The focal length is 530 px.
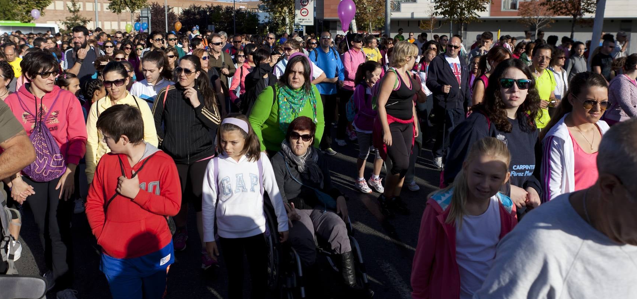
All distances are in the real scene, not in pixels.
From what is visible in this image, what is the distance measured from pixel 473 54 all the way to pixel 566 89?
4194mm

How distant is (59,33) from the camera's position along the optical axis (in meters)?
28.4

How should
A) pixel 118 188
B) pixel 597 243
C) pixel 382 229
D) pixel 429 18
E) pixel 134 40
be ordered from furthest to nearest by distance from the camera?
1. pixel 429 18
2. pixel 134 40
3. pixel 382 229
4. pixel 118 188
5. pixel 597 243

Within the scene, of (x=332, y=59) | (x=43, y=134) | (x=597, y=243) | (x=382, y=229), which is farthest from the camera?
(x=332, y=59)

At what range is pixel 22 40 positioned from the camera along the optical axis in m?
17.3

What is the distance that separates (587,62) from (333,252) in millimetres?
11519

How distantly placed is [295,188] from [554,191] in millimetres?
1951

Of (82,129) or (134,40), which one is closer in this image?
(82,129)

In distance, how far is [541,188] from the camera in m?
3.40

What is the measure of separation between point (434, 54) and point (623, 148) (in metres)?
8.55

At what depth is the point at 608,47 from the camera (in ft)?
33.4

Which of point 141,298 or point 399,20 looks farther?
point 399,20

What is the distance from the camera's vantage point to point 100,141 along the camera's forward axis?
14.1 feet

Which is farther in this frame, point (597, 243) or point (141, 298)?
point (141, 298)

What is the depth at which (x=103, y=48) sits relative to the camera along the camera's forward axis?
1073cm

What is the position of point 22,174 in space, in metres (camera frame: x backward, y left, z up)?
(-4.01, 2.26, -0.19)

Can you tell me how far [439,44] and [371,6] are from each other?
2610cm

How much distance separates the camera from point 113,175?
3192mm

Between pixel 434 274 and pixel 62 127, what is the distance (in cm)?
320

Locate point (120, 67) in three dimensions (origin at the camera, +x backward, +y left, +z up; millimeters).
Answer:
(-4642, 1743, 728)

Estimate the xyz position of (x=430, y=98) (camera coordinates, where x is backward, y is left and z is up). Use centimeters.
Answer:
(-908, -191, 87)

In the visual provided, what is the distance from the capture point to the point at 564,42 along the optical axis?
44.3ft

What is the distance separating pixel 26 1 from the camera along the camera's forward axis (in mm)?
40684
